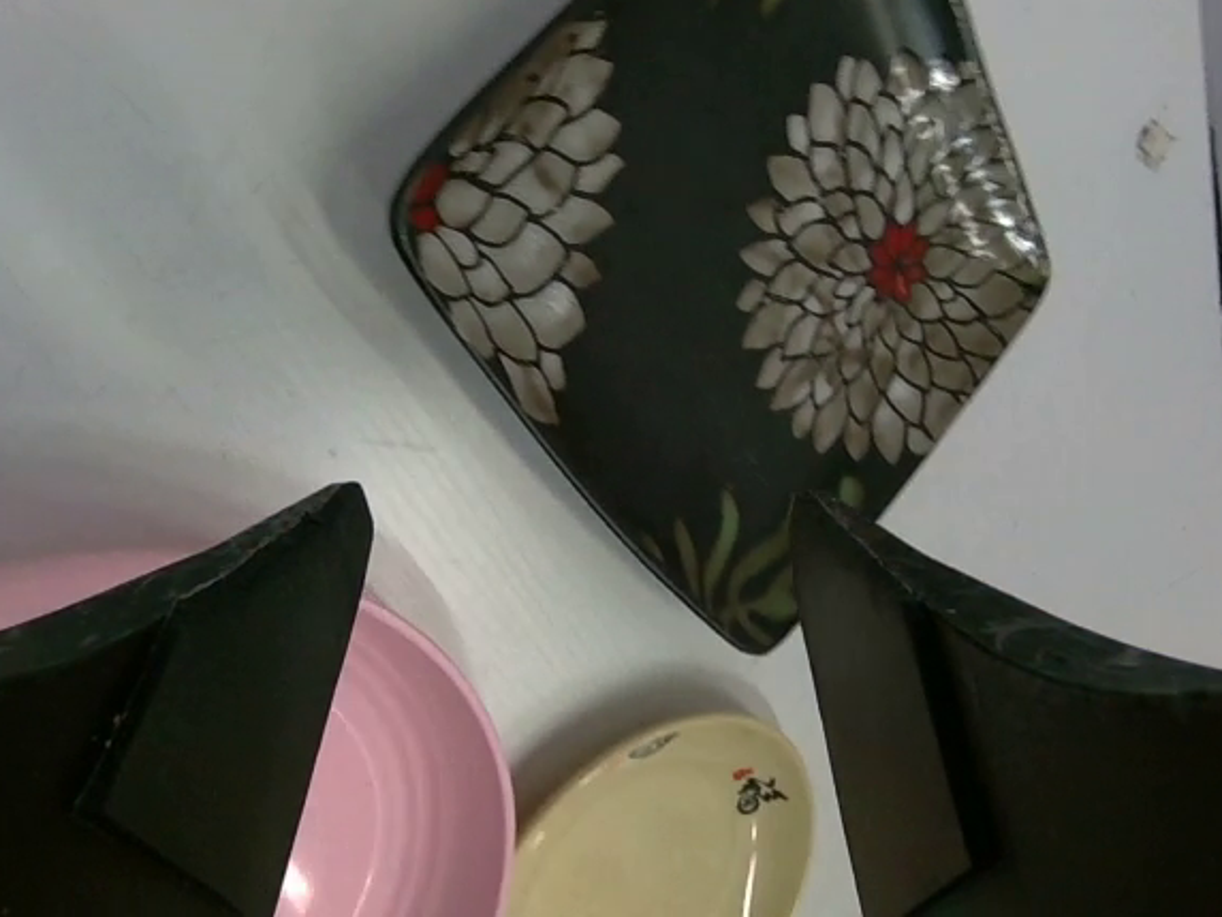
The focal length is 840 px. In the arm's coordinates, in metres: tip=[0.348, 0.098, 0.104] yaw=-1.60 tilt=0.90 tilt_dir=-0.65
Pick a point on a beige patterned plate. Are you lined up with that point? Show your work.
Beige patterned plate: at (691, 821)
Going straight down, the gripper lands at: (397, 428)
Offset right in the image ≈ 0.103 m
Offset up in the image ≈ -0.158 m
Image right, in the arm's axes = (cos(yaw), sin(yaw)) = (cos(-1.60), sin(-1.60)) = (-0.029, -1.000)
Image up, in the arm's axes = (-sin(yaw), cos(yaw)) = (1.000, -0.029)
Move = offset right * image right + offset up * image up = 0.103 * (-0.029, -1.000) + (-0.158) * (1.000, -0.029) = (-0.161, -0.098) m
New position = tip + move = (0.348, 0.098) + (-0.161, -0.098) = (0.187, 0.000) m
Distance to move = sqrt((-0.161)^2 + (-0.098)^2) = 0.188 m
Lined up (within 0.02 m)? 0.188 >= 0.02, so no
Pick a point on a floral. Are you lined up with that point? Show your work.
Floral: at (900, 263)
Going straight down, the gripper lands at: (397, 428)
Offset right in the image ≈ 0.174 m
Offset up in the image ≈ 0.040 m
Image right, in the arm's axes = (cos(yaw), sin(yaw)) = (cos(-1.60), sin(-1.60)) = (-0.029, -1.000)
Image up, in the arm's axes = (-sin(yaw), cos(yaw)) = (1.000, -0.029)
Move = offset right * image right + offset up * image up = 0.174 * (-0.029, -1.000) + 0.040 * (1.000, -0.029) = (0.035, -0.175) m
New position = tip + move = (0.348, 0.098) + (0.035, -0.175) = (0.383, -0.077) m
Distance to move = sqrt(0.035^2 + (-0.175)^2) = 0.178 m
Lined up (within 0.02 m)? 0.178 >= 0.02, so no
